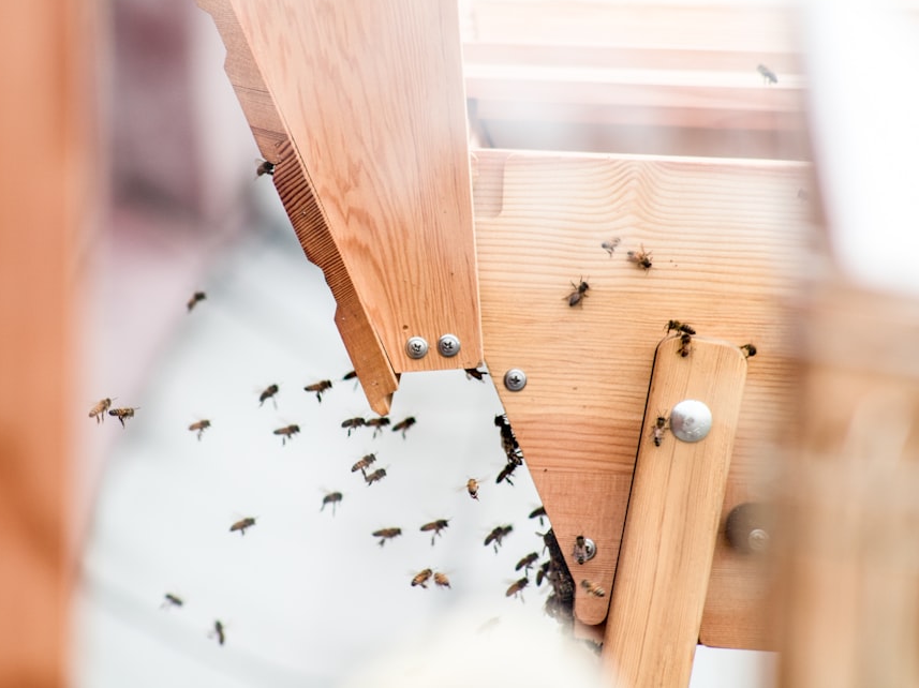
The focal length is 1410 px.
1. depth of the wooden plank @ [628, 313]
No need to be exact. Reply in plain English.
83 cm or so.
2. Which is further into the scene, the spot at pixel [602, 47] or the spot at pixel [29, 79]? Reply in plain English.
The spot at pixel [602, 47] is the more distant one.
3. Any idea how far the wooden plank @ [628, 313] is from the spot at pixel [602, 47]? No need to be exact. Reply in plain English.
Just about 25 cm.
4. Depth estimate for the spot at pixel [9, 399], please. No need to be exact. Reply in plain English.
60 cm, roughly.
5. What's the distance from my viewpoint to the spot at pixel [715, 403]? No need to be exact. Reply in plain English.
Approximately 82 cm.
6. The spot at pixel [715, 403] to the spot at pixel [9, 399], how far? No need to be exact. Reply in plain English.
About 42 cm.
